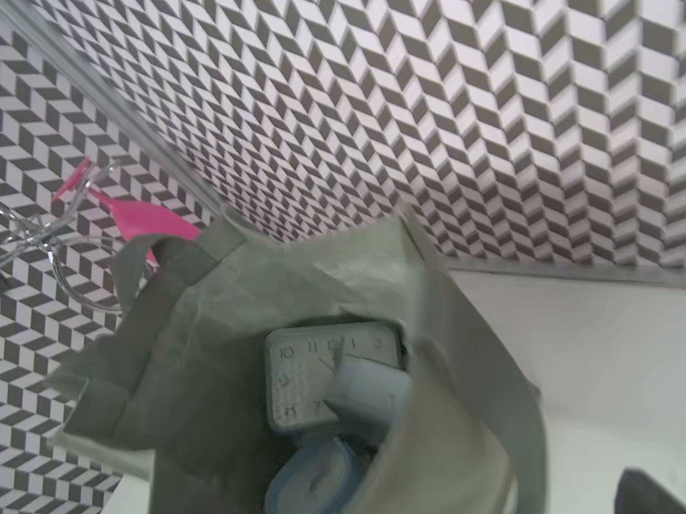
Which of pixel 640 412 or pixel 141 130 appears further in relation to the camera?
pixel 141 130

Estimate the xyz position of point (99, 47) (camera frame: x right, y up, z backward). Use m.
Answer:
(-0.356, 0.289, -0.626)

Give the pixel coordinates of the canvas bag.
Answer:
(232, 340)

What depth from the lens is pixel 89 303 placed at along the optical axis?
2.444 ft

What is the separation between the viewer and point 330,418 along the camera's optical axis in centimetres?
34.7

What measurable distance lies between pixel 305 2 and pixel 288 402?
356 mm

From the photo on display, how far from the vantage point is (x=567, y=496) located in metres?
0.344

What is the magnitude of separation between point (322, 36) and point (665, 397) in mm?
482

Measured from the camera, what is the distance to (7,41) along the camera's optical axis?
2.079ft

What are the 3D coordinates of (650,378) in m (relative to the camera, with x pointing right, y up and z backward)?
(0.317, -0.117, -0.366)

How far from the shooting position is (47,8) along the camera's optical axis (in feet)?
1.997

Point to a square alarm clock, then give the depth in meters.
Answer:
[323, 376], 0.364 meters

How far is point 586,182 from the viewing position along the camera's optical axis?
38.7cm

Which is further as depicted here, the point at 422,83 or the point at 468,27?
the point at 422,83

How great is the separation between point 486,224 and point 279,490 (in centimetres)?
37.8

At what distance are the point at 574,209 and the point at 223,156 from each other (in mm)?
558

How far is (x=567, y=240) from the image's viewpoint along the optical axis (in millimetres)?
457

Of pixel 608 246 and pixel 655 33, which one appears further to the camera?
pixel 608 246

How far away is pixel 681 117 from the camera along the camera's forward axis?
0.985 ft
